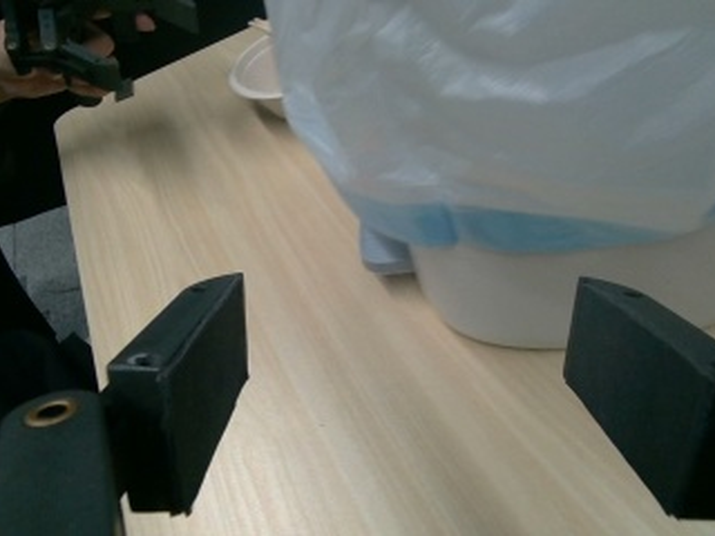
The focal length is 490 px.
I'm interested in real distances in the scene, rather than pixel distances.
what is distance between point (83, 371) and point (161, 329)
A rough figure will do. -> ~0.37 m
If I drew a straight line from point (287, 219) to point (126, 282), how long would it be? A rough figure will do. -> That's roughly 0.12 m.
Say whether point (139, 481) is located less than 0.2 m from the camera that shot this. Write 1 for yes and 0 for no. -> 1
For this image, determine the depth of point (83, 371). A rough figure will do. -> 0.38 m from the camera.
What's the z-distance of point (126, 282) from the camera? A rough figure will do. -> Roughly 0.35 m.
Need depth of point (280, 273) from the camera. A rough figure will do. -> It's 0.32 m away.
For the log: distance between point (139, 481) and point (280, 273)? A rough figure will do. -> Best guess: 0.26 m.
